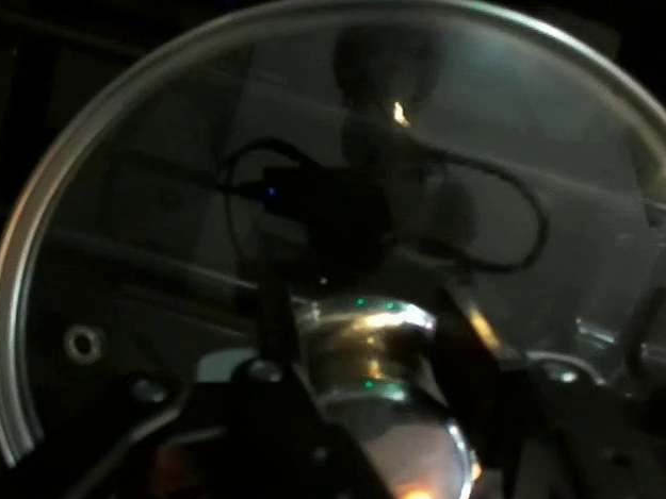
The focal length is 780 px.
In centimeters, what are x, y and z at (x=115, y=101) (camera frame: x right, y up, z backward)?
(-5.3, 3.6, -18.5)

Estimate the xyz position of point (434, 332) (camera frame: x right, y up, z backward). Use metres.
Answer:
(0.020, -0.017, -0.165)

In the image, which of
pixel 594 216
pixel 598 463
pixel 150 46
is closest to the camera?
pixel 598 463

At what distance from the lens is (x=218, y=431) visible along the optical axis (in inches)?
4.65

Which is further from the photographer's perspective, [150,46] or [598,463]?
[150,46]

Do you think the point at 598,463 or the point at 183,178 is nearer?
the point at 598,463

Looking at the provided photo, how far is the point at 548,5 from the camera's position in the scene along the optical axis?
22.5 cm

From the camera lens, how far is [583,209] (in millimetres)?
208

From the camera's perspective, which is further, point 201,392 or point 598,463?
point 201,392

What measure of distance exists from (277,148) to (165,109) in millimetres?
30

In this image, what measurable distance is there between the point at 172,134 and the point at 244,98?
2.0 cm

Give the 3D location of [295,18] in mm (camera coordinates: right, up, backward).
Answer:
(-9, 54, -184)

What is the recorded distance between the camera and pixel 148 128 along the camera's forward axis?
0.191 metres

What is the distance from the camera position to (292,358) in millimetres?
134

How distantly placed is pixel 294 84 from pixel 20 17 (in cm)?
7.0

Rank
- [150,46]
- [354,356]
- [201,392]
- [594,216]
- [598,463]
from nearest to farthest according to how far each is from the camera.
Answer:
[598,463], [201,392], [354,356], [150,46], [594,216]

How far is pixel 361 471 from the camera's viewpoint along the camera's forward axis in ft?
0.315

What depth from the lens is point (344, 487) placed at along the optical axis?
92mm

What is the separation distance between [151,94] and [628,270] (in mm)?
131

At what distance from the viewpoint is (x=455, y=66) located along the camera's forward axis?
0.626 ft

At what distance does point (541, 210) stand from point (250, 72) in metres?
0.082

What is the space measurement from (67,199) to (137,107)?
31 mm

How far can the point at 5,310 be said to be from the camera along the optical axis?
7.44 inches
